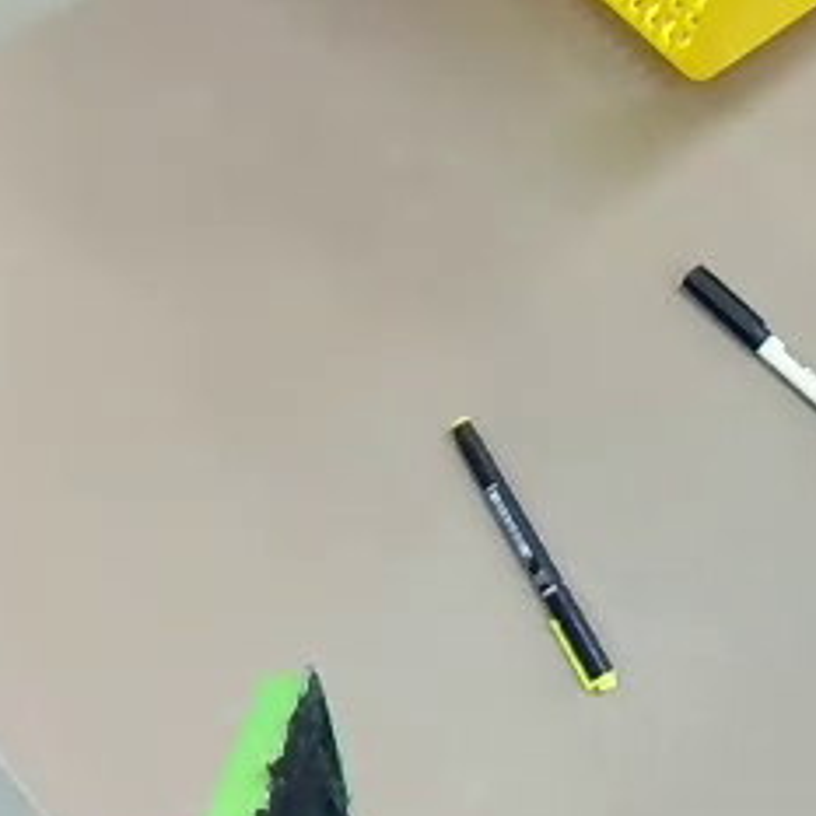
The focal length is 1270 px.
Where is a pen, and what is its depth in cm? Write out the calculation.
Pixel: (537, 555)
Edges: (455, 424), (608, 692)
Apparent span = sqrt((608 - 455)^2 + (692 - 424)^2) = 309 px
Actual span: about 13.4 cm
Distance from the camera = focal length * actual span / apparent span = 1270 * 13.4 / 309 = 55.1 cm
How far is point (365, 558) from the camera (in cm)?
52.3
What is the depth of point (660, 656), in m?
0.532
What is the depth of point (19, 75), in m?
0.590
